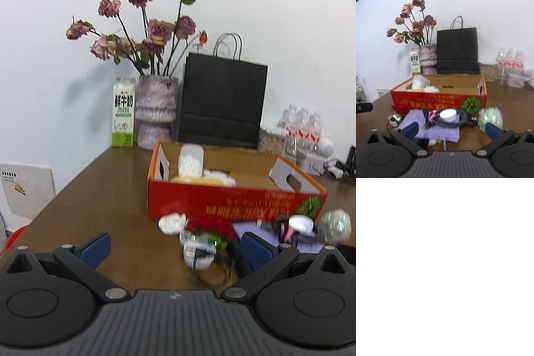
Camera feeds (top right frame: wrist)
Question: How much distance lies between the white round lid at x=448, y=114 and the purple notebook at x=443, y=132, point to point?
Answer: ~4.9 cm

Question: Answer this for the image: the white round lid at x=448, y=114 closer to the camera than the purple notebook at x=443, y=132?
Answer: no

Question: Which of the shiny ball at x=491, y=118 and pixel x=377, y=91 is the camera farther from?
Answer: pixel x=377, y=91

Question: Give me the range from the camera to pixel x=372, y=120.
Answer: ~28.9 cm

Question: Estimate the extra distance from the camera to pixel x=514, y=51 compared with pixel x=487, y=104.
Answer: ~18.8 cm

Question: How far is it from pixel x=459, y=29 over to pixel x=372, y=120?
Answer: ~62.6 cm

